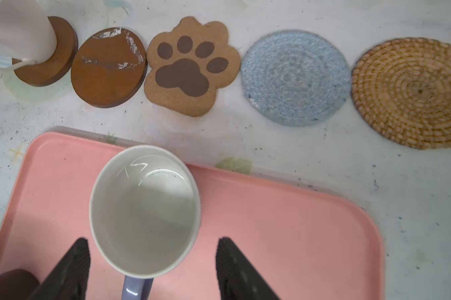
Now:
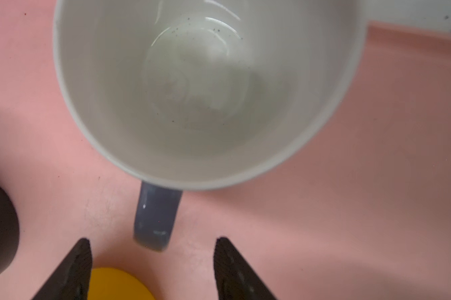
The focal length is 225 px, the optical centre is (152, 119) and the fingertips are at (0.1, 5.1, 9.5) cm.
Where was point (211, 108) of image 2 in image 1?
[173, 222]
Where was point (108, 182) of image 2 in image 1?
[110, 274]
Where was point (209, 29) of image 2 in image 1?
[166, 174]
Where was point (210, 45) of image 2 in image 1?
[167, 182]
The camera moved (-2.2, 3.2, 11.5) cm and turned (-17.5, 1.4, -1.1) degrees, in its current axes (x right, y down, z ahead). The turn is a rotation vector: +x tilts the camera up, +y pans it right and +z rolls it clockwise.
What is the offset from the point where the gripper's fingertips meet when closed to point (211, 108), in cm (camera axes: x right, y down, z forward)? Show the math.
In image 1: (173, 222)
Lens distortion: small
With the camera's turn undone = (173, 222) rotated by (17.5, -1.4, 1.1) degrees = (165, 147)
Shift in x = 165 − 211 = -46 px
Pixels from centre = 165 − 152 = 13 px
Depth = (focal length × move right − pixels from centre × move ahead) / shift = (225 × (-2.2) − 13 × 11.5) / (-46) = (-495 − 149.5) / (-46) = -644.5 / (-46) = 14.0 cm
Right of the camera = (x − centre x) × depth / focal length = (211 − 152) × 14.0 / 225 = 3.7 cm
Down from the camera = (y − centre y) × depth / focal length = (108 − 119) × 14.0 / 225 = -0.7 cm
From the fingertips = (right, down, depth) − fingertips = (3.7, -0.7, 14.0) − (0.1, 5.1, 9.5) = (3.6, -5.8, 4.5) cm
Is that point where the fingertips would close? no
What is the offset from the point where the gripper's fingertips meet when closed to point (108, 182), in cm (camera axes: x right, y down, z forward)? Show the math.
In image 1: (110, 274)
Lens distortion: small
With the camera's turn undone = (110, 274) rotated by (17.5, -1.4, 1.1) degrees = (109, 188)
Shift in y = 188 − 182 = 6 px, too small to triangulate
Depth ≈ 16.3 cm
Right of the camera ≈ -3.2 cm
Down from the camera ≈ 4.3 cm
From the fingertips = (right, down, depth) − fingertips = (-3.2, 4.3, 16.3) − (0.1, 5.1, 9.5) = (-3.3, -0.8, 6.8) cm
Is that point where the fingertips would close? no
